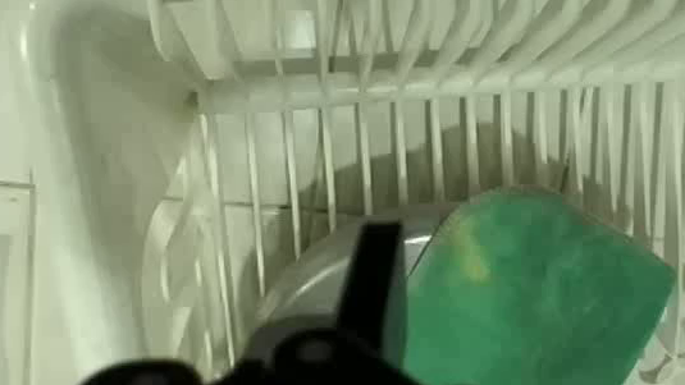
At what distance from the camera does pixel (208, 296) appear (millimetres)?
415 mm.

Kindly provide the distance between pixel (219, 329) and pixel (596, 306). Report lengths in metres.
0.167 m.

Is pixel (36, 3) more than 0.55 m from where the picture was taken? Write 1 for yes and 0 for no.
0

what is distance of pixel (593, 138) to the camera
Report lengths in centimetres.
39.7 cm.

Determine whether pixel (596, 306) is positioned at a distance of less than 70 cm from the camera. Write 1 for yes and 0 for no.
1

